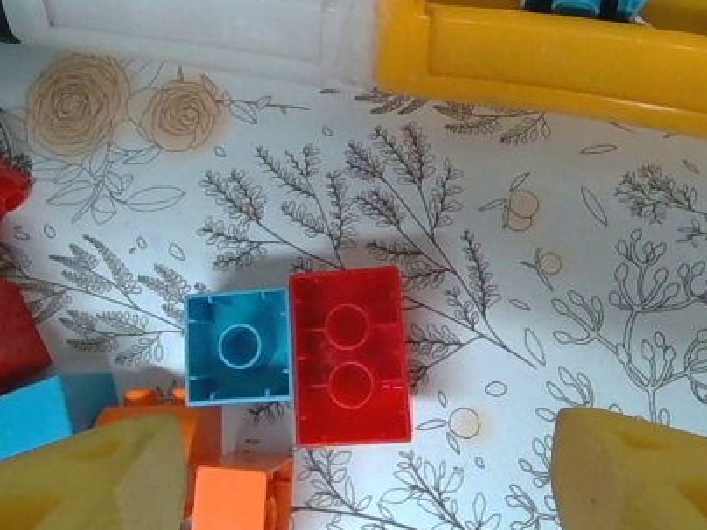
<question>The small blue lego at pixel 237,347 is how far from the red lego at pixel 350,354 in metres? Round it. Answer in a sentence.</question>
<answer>The distance separating the red lego at pixel 350,354 and the small blue lego at pixel 237,347 is roughly 0.03 metres.</answer>
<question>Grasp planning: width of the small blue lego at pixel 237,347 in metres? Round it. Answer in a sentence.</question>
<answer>The physical width of the small blue lego at pixel 237,347 comes out to 0.03 metres.</answer>
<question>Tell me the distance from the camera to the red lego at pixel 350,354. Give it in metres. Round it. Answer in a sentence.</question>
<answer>From the viewpoint of this photo, the red lego at pixel 350,354 is 0.19 metres away.</answer>
